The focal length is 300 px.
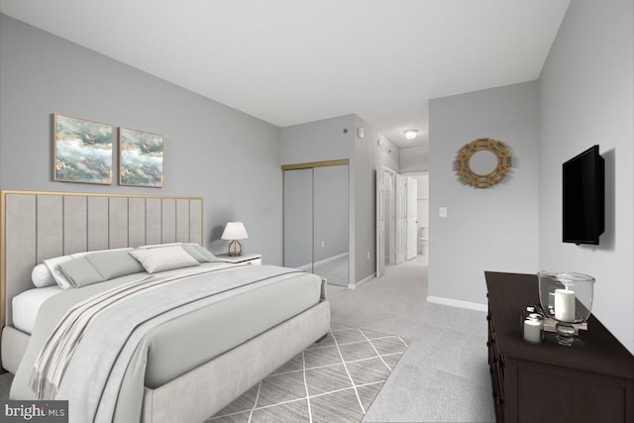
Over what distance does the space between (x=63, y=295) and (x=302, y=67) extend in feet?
9.25

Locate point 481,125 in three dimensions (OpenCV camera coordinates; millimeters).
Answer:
(1987, -1038, 3559)

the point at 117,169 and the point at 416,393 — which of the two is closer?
the point at 416,393

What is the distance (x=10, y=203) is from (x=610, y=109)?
3893mm

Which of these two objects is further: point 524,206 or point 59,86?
point 524,206

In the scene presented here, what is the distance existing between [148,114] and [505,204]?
13.7 feet

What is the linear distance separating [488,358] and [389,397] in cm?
89

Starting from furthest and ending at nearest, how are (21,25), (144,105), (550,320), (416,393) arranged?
(144,105)
(21,25)
(416,393)
(550,320)

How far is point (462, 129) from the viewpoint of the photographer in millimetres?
3668

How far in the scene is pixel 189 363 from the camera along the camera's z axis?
1.50 m

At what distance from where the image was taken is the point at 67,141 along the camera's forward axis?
8.57ft

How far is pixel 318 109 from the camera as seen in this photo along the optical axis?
4371 mm

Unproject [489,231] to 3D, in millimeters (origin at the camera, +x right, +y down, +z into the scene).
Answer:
(2060, 236, 3521)

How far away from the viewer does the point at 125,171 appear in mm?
3035

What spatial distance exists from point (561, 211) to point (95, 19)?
4.00 m

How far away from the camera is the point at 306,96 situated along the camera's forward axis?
3.88 m

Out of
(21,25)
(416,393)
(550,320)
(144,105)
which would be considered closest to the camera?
(550,320)

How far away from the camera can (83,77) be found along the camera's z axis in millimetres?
2730

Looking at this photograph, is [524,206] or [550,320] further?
[524,206]

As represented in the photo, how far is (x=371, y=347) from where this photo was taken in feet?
8.41

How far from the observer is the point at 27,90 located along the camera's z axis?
7.86 ft

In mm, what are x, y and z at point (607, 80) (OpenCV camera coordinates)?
(1466, -659, 1489)

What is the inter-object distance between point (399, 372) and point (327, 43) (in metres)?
2.78
